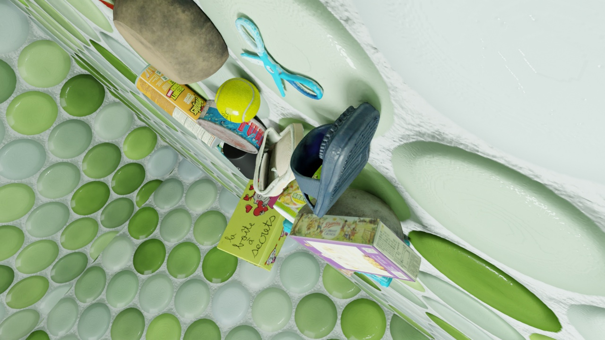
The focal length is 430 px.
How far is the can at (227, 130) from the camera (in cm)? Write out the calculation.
Edge pixels: (200, 114), (262, 142)
Actual span across the view ≈ 13.0 cm
Span in the image = √((262 - 200)² + (142 - 114)²) = 68 px
Depth = focal length · actual span / span in the image = 430 · 13.0 / 68 = 82.2 cm
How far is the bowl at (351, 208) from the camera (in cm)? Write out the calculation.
Edge pixels: (299, 210), (404, 236)
Actual span across the view ≈ 17.7 cm
Span in the image = √((404 - 299)² + (236 - 210)²) = 108 px
Depth = focal length · actual span / span in the image = 430 · 17.7 / 108 = 70.5 cm
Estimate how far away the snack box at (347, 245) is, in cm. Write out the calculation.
Edge pixels: (290, 234), (420, 258)
Actual span across the view ≈ 19.8 cm
Span in the image = √((420 - 290)² + (258 - 234)²) = 132 px
Depth = focal length · actual span / span in the image = 430 · 19.8 / 132 = 64.5 cm
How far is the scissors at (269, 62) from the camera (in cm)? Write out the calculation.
Edge pixels: (235, 20), (319, 99)
Actual span across the view ≈ 13.5 cm
Span in the image = √((319 - 235)² + (99 - 20)²) = 115 px
Depth = focal length · actual span / span in the image = 430 · 13.5 / 115 = 50.5 cm
